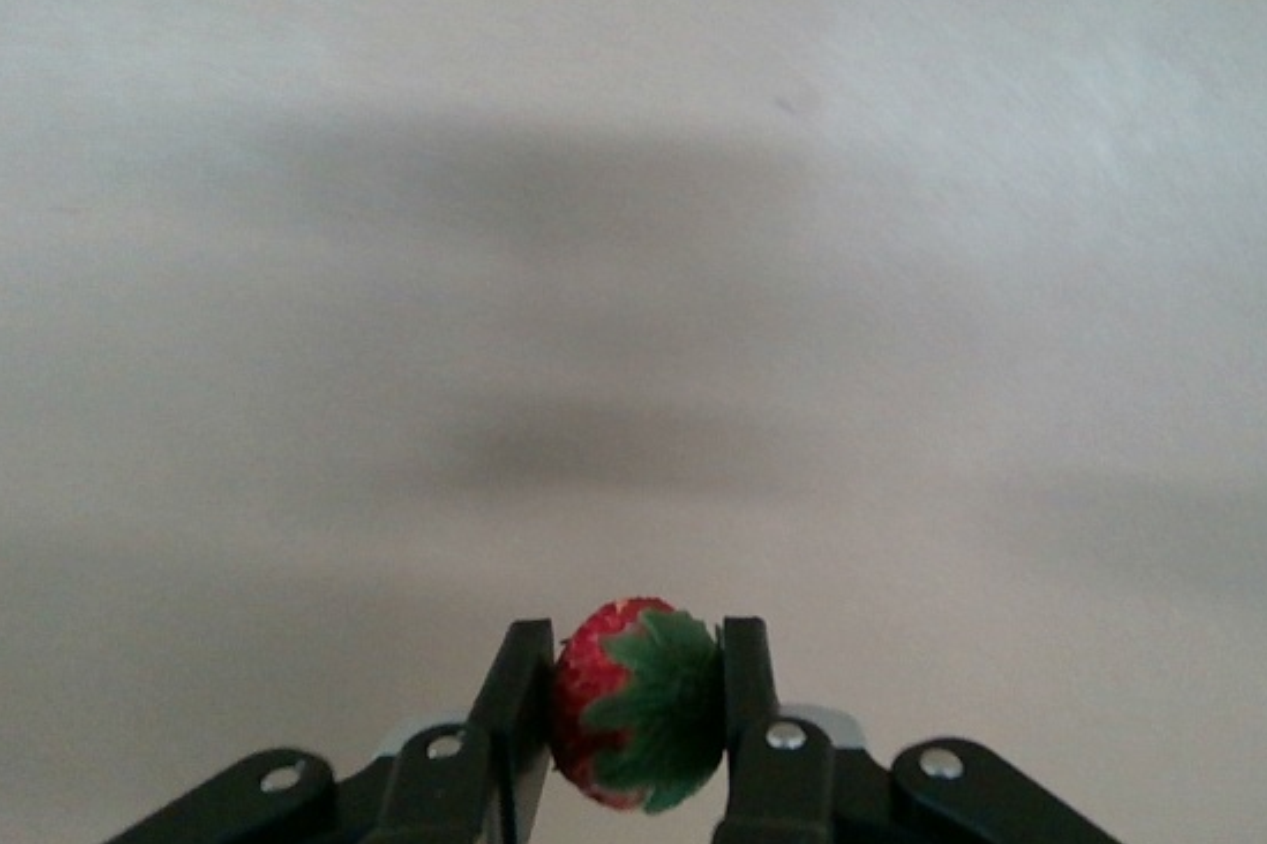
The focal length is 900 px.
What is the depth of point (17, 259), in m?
0.30
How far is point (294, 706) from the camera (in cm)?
33.0
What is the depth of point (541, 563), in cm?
30.8
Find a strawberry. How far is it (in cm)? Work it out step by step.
Location: (626, 711)
Opposite edges: (639, 598), (639, 810)
Size in pixels = 810 − 598 = 212 px
Physical size ≈ 3.3 cm
Distance = focal length × physical size ÷ size in pixels = 900 × 3.3 ÷ 212 = 14.0 cm
